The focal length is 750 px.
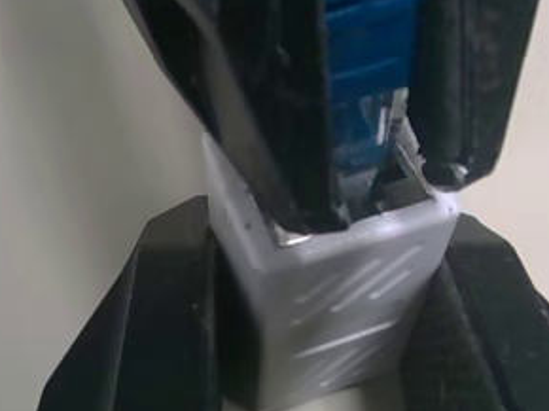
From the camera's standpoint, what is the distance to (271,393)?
8.6cm

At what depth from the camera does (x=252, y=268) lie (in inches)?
2.65

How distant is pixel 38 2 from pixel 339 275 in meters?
0.084

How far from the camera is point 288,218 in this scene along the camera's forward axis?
0.192 ft

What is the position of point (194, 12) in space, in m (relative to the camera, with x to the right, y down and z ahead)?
(-0.006, -0.013, 0.050)

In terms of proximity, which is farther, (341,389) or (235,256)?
(341,389)

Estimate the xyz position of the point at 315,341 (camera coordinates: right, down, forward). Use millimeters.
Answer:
(4, 14, 79)

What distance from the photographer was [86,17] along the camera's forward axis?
0.408 ft

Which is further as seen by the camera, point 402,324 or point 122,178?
point 122,178

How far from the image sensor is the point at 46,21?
0.124 meters

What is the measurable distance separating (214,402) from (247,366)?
1.6 centimetres

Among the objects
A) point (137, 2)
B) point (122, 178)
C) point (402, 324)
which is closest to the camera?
point (137, 2)

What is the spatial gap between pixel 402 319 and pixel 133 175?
47mm

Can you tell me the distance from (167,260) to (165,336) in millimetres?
11

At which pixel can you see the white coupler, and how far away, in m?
(330, 300), 0.073 m

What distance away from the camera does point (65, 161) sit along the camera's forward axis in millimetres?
110

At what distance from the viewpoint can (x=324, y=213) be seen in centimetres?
5.9

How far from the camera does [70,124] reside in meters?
0.114
